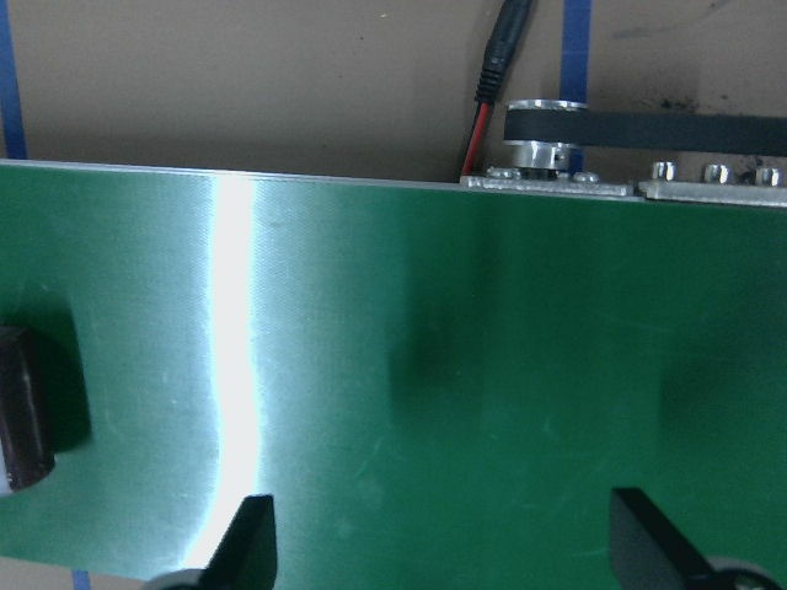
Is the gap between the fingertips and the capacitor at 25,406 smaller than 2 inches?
No.
